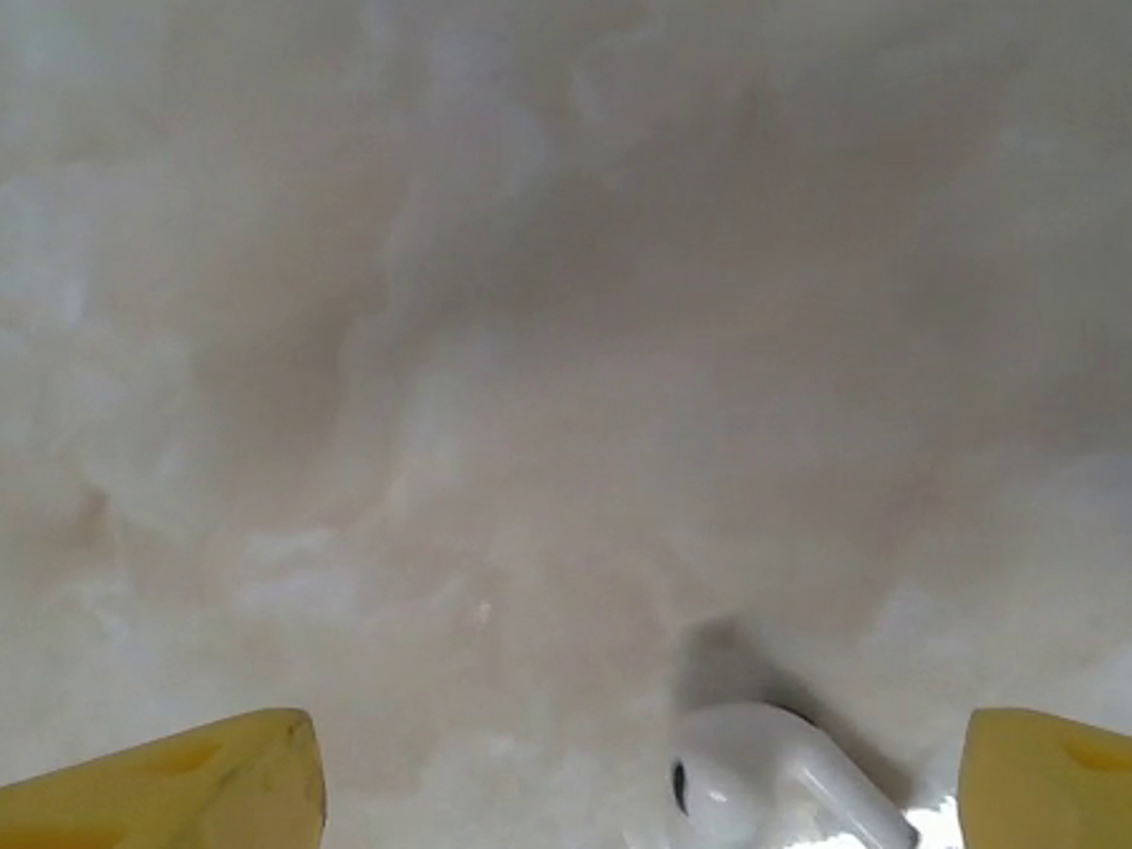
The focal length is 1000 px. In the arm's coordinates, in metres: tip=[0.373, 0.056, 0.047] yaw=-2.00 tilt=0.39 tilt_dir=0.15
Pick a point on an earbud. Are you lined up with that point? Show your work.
Earbud: pixel (739, 752)
Spot straight below the gripper: (702, 618)
Gap right in the image ≈ 0.006 m
Gap up in the image ≈ -0.013 m
Image right, in the arm's axes = (cos(yaw), sin(yaw)) = (cos(-2.00), sin(-2.00)) = (-0.416, -0.909)
Image up, in the arm's axes = (-sin(yaw), cos(yaw)) = (0.909, -0.416)
Move = gap right · image right + gap up · image up = 0.006 · (-0.416, -0.909) + (-0.013) · (0.909, -0.416) = (-0.014, 0.000) m
Target = tip + move = (0.373, 0.056) + (-0.014, 0.000) = (0.359, 0.056) m
Distance to move = √((-0.014)² + 0.000²) = 0.014 m
Lined up (within 0.02 m)? 0.014 < 0.02, so yes
